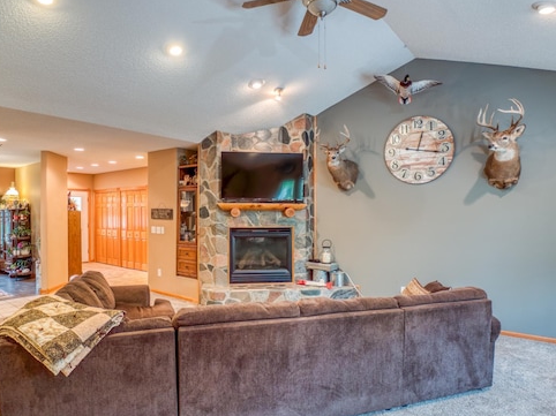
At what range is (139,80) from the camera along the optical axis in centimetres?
389

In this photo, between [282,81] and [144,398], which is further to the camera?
[282,81]

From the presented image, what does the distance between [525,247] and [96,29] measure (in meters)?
4.86

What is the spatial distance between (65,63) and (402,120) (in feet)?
13.0

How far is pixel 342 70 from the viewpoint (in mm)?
4756

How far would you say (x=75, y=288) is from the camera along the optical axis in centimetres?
282

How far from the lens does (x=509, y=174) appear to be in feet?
13.8

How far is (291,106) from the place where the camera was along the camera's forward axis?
5270 mm

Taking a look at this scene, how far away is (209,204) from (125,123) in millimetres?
1588

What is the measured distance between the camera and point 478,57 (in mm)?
4299

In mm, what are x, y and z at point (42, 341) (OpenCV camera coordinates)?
(-1195, 678, 1822)

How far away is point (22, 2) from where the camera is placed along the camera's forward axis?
8.82 feet

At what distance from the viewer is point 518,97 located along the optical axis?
4285mm

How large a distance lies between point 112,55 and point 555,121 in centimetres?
459

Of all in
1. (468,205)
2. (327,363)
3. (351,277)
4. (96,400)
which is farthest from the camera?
(351,277)

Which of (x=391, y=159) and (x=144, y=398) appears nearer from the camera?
(x=144, y=398)

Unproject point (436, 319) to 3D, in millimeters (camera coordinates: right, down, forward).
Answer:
(1127, 799, 2691)

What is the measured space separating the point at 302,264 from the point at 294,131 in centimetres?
198

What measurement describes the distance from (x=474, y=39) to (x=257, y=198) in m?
3.12

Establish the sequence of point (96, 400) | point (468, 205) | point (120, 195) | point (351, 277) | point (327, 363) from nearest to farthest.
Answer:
point (96, 400), point (327, 363), point (468, 205), point (351, 277), point (120, 195)

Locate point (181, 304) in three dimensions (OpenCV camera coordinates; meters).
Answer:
(-1.47, 1.48, 5.58)

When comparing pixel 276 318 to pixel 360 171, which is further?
pixel 360 171

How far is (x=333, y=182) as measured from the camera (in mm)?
5527
